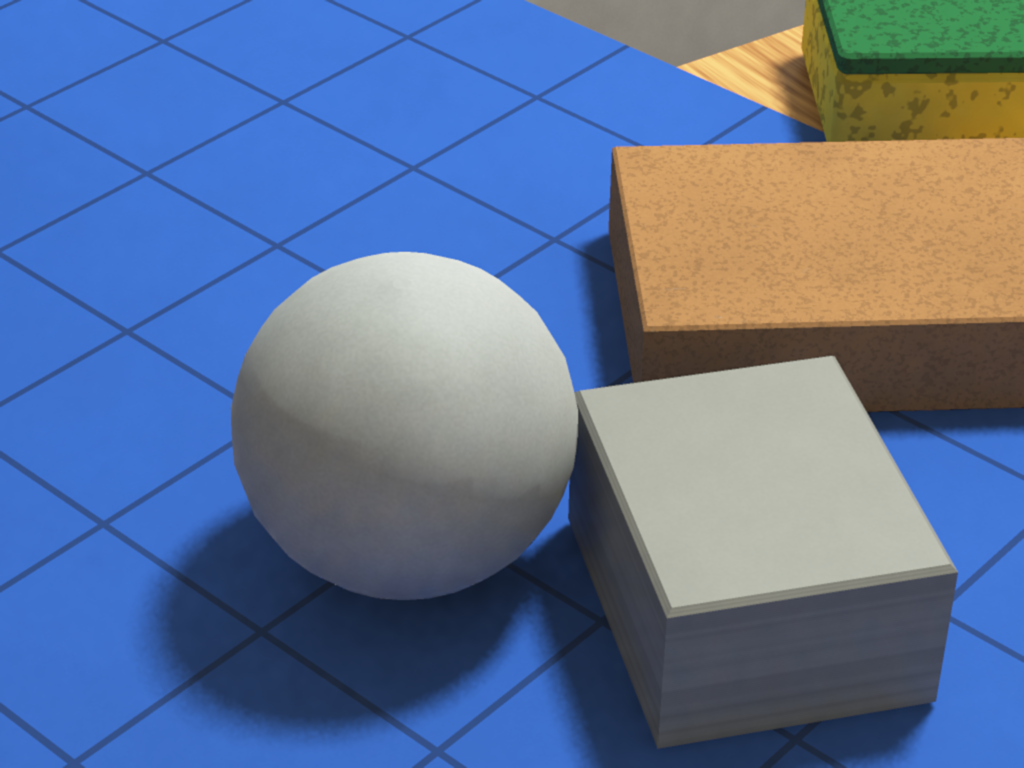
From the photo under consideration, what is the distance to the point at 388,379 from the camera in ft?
1.39

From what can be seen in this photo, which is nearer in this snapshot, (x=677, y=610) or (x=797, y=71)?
(x=677, y=610)

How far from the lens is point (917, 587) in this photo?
1.385 ft

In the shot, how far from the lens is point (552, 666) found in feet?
1.48

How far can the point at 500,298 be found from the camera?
17.34 inches

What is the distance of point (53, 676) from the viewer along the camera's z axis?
0.45 m

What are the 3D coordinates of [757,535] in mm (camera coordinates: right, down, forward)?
(45, 27, 428)

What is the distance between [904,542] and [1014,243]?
119 mm

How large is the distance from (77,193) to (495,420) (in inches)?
7.55

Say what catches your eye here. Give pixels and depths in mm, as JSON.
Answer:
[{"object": "block", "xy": [757, 551], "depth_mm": 424}]

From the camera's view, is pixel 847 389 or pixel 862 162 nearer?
pixel 847 389

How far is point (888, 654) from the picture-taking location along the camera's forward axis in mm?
431

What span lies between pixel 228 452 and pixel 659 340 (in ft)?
0.31

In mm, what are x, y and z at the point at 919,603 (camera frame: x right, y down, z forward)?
(73, 40, 425)

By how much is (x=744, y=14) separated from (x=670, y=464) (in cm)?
70.7

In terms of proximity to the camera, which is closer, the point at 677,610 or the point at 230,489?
the point at 677,610

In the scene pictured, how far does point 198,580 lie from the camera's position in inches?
18.43

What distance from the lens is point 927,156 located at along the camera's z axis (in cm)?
55.0
